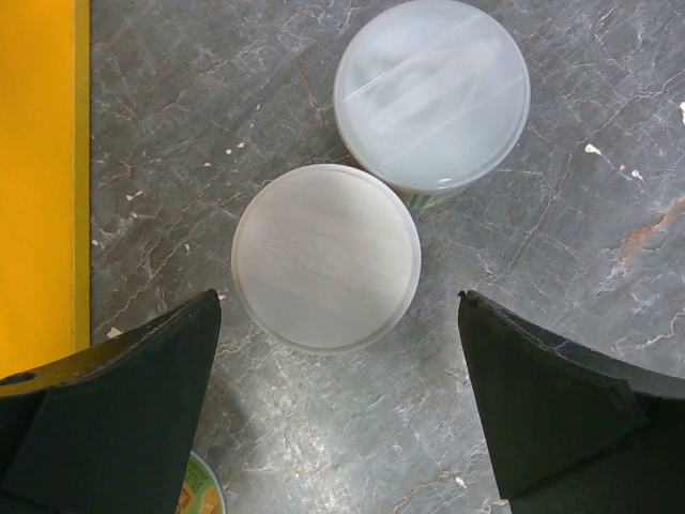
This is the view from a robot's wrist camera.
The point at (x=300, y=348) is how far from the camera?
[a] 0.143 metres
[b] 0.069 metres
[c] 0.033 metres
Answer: a
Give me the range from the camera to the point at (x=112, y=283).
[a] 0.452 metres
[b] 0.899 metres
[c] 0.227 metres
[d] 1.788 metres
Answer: c
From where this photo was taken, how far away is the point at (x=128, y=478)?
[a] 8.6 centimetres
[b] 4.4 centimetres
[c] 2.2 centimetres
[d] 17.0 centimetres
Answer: a
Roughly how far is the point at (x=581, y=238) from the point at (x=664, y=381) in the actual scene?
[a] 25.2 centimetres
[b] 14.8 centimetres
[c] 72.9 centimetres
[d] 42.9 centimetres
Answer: b
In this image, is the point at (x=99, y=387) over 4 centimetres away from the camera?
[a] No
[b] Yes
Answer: b
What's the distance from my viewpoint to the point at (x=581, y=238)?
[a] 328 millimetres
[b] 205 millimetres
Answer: b
